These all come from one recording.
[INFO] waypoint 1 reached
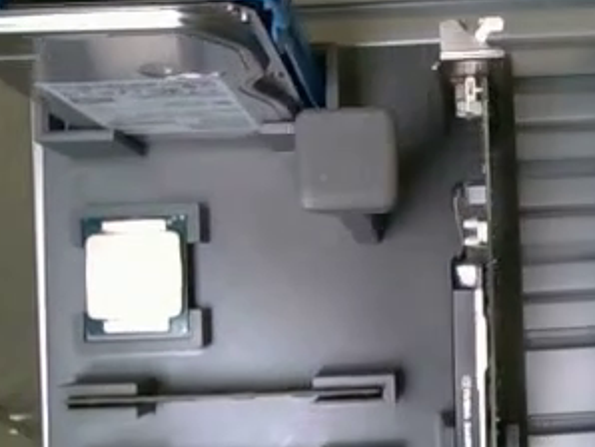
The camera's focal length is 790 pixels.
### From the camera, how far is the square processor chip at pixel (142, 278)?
about 35.8 cm

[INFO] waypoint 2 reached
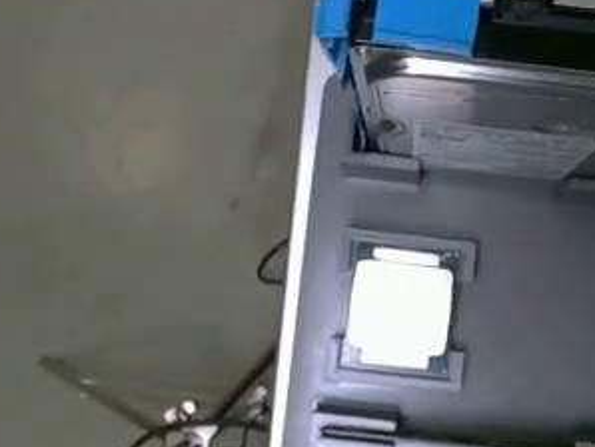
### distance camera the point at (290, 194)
about 123.8 cm

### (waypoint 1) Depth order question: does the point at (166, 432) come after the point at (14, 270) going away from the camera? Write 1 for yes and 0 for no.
0

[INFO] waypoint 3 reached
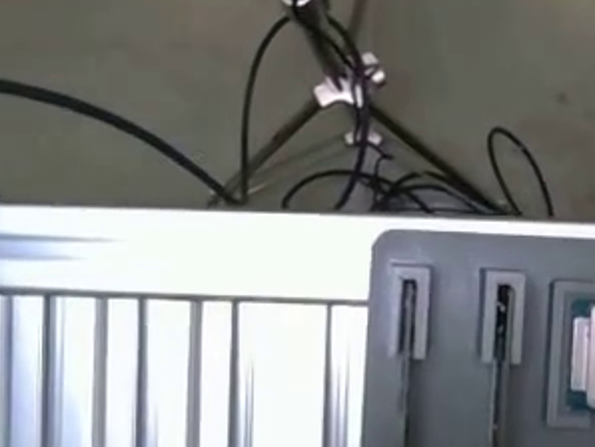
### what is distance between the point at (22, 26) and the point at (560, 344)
about 115.2 cm

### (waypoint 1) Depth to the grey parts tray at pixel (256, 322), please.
about 36.2 cm

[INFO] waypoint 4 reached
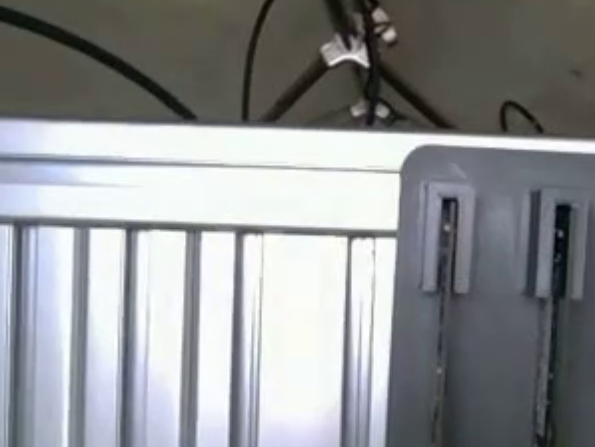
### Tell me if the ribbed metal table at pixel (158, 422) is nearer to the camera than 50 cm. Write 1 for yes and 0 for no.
1

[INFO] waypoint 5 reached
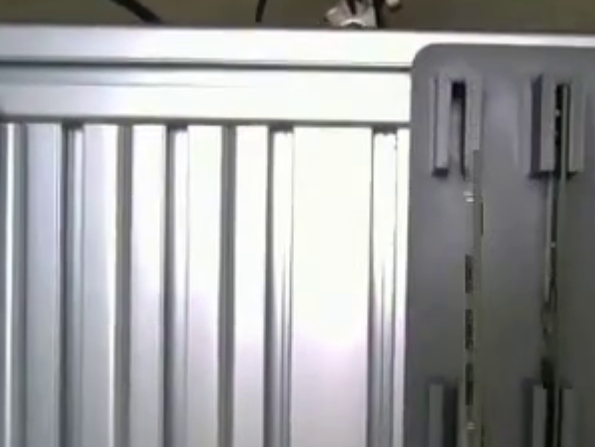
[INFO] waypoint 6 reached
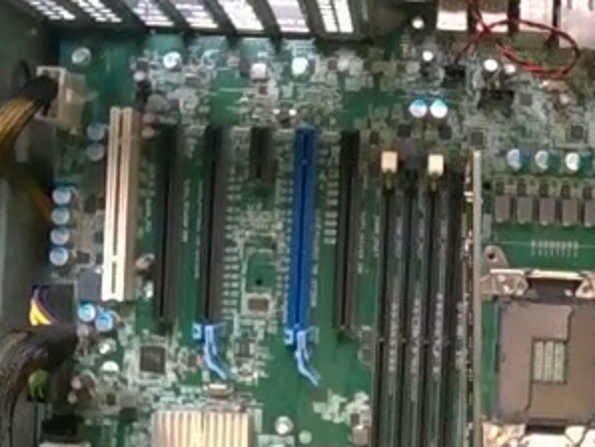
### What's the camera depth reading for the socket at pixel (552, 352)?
about 34.8 cm

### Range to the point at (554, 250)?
about 35.2 cm

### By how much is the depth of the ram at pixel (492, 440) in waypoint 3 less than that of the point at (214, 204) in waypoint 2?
95.3 cm

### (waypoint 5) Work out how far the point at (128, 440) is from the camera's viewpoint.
about 30.8 cm

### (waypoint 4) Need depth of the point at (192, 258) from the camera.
about 28.4 cm

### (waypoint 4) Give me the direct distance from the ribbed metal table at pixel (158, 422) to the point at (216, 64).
about 94.2 cm

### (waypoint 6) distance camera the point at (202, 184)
about 36.9 cm

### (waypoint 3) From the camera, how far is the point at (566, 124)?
about 114.7 cm

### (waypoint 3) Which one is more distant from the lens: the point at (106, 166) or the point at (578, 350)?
the point at (106, 166)

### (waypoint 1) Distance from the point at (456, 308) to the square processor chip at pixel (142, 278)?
about 14.8 cm

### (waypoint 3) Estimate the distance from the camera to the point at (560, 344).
about 29.6 cm

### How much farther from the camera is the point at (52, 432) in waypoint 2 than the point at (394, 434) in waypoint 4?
98.2 cm

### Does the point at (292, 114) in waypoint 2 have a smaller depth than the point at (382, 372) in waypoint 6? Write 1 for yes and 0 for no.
0

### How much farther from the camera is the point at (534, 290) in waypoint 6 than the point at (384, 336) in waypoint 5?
5.1 cm

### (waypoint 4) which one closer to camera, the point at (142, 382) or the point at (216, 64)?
the point at (142, 382)

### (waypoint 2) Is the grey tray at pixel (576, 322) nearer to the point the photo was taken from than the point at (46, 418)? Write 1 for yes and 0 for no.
1

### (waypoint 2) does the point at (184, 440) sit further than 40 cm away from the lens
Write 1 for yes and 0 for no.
1

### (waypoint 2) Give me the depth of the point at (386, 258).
about 33.4 cm

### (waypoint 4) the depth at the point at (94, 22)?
about 120.2 cm

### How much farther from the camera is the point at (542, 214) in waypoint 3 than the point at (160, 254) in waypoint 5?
82.5 cm

